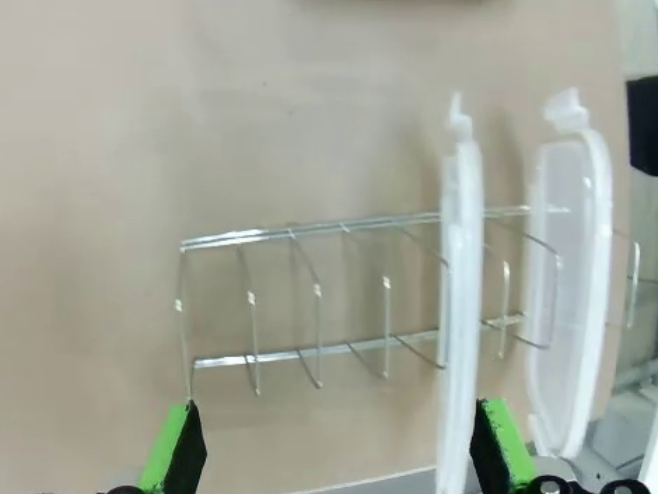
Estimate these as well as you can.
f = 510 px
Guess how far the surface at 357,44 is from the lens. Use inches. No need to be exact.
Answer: 13 in from the camera.
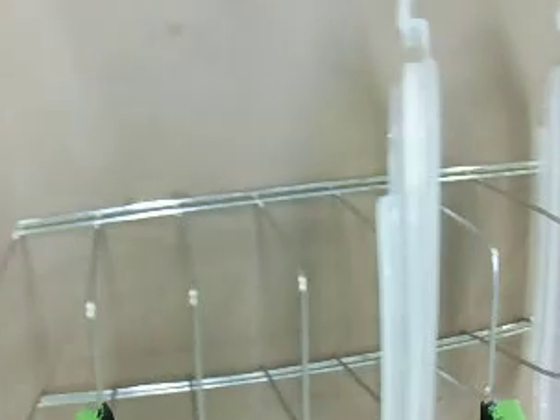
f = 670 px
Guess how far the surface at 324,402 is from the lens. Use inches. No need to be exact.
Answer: 13 in from the camera.
